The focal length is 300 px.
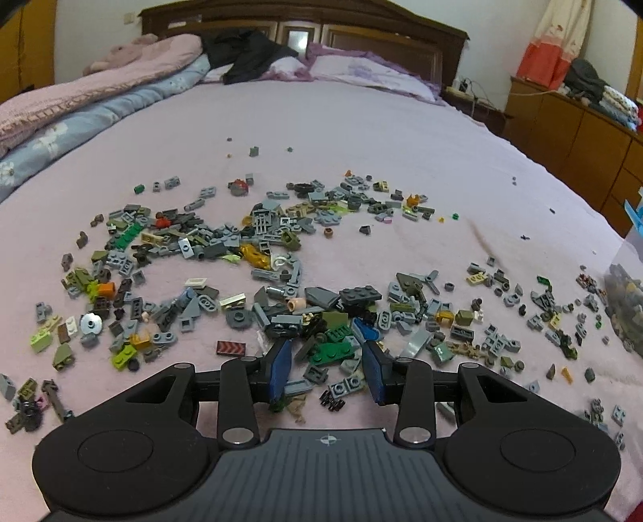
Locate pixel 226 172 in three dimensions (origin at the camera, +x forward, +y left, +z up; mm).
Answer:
(323, 121, 119)

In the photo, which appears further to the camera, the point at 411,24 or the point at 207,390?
the point at 411,24

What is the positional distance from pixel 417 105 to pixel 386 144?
740 mm

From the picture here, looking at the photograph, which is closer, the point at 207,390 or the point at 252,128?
the point at 207,390

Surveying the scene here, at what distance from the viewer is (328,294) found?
0.631 ft

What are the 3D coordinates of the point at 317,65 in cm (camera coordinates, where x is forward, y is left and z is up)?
(131.5, 6.7, 110.8)

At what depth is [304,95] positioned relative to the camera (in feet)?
2.660

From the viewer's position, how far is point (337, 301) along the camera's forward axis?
19.1 centimetres

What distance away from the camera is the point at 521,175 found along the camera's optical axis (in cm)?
55.6

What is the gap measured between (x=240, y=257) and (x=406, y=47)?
1.902 m

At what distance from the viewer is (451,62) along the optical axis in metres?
1.497

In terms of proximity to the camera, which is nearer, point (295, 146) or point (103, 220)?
point (103, 220)

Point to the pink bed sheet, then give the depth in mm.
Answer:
[362, 133], 524 mm

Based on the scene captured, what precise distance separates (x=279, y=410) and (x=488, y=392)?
97 mm

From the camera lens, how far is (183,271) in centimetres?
19.5

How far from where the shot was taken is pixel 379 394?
101mm

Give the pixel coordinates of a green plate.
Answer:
(334,349)

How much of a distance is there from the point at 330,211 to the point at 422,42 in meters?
1.888

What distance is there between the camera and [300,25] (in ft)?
4.336
